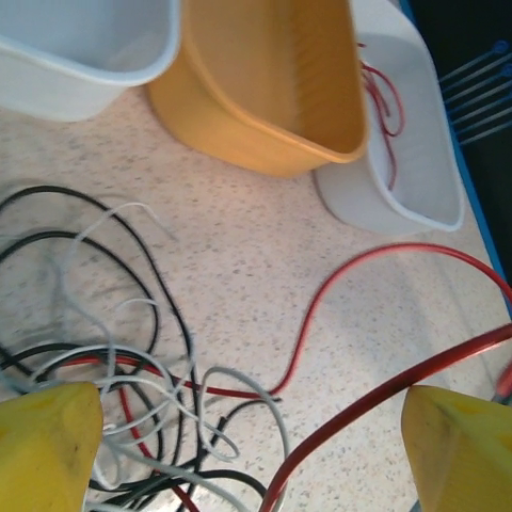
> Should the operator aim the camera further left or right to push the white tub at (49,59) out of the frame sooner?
Right
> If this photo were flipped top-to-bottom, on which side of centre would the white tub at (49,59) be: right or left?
Left
